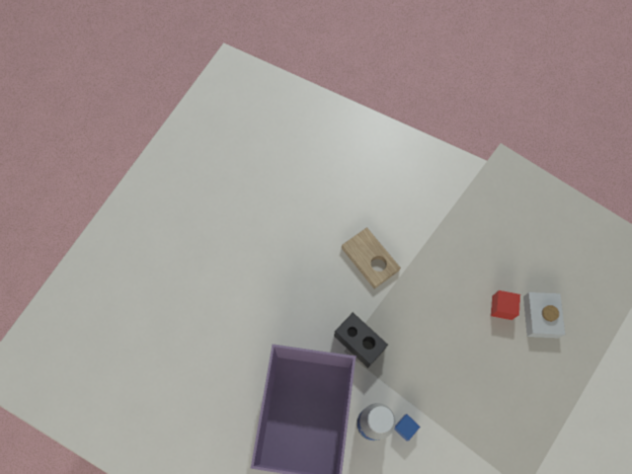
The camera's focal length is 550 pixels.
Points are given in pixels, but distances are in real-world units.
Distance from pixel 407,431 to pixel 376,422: 10.2cm
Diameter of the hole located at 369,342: 1.9cm
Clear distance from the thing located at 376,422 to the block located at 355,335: 5.4cm
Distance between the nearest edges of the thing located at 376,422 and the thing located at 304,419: 1.6cm
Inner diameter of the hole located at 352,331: 1.5cm
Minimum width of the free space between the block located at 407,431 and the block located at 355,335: 8.0cm
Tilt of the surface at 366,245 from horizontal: 0 degrees
